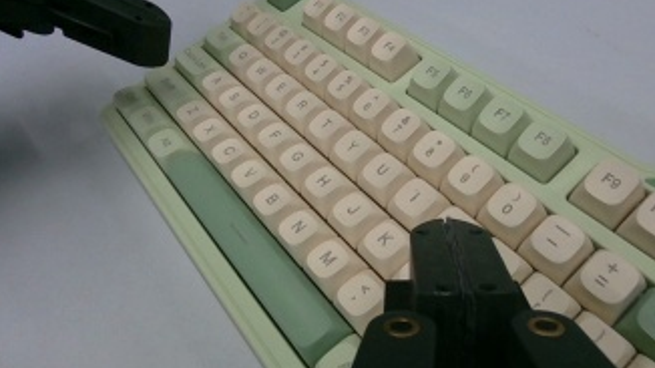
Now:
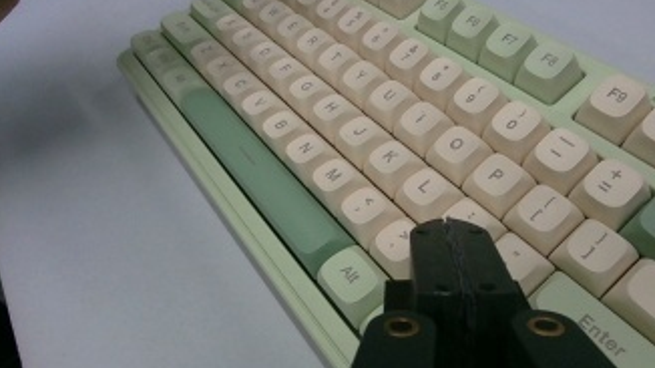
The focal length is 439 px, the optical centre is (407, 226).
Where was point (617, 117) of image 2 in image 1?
[612, 205]
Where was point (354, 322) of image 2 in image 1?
out of view
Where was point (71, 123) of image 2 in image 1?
[53, 179]
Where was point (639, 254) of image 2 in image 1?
[637, 350]
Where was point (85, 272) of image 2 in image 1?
[73, 348]
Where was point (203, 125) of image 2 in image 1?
[193, 196]
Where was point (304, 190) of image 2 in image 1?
[303, 276]
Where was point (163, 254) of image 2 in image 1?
[154, 328]
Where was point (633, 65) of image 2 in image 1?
[623, 125]
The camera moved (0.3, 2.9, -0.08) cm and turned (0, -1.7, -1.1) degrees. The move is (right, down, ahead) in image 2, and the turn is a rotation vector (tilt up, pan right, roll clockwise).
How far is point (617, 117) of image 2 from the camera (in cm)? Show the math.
Same point in image 1: (612, 205)
Lens distortion: small
Corrected for the turn = (612, 205) rotated by (0, 1.7, 1.1) degrees = (628, 209)
Parallax in y = 209 - 117 = 92 px
Pixels from centre = 209 - 226 = -17 px
Depth = (focal length * move down - pixels from centre * move ahead) / parallax = (439 * 2.9 - (-17) * (-0.08)) / 92 = (1273.1 - 1.36) / 92 = 1271.74 / 92 = 13.8 cm
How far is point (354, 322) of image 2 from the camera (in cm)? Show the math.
Same point in image 1: out of view, so can't triangulate
Depth: about 12.9 cm
